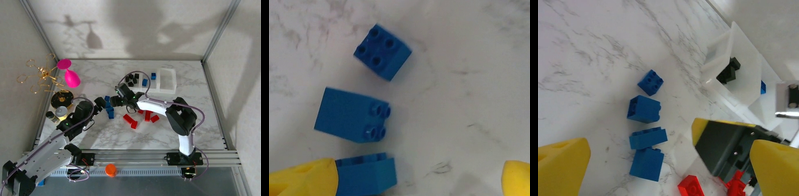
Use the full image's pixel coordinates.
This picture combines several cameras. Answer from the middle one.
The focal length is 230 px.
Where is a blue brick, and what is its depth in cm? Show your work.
Position in the image: (365, 175)
Endpoints: (362, 155), (367, 195)
Span in pixels = sqrt((367 - 362)^2 + (195 - 155)^2) = 40 px
Actual span ≈ 2.6 cm
Depth = focal length * actual span / span in pixels = 230 * 2.6 / 40 = 14.9 cm
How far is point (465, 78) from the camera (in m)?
0.171
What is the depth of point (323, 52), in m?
0.212
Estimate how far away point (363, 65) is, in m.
0.197
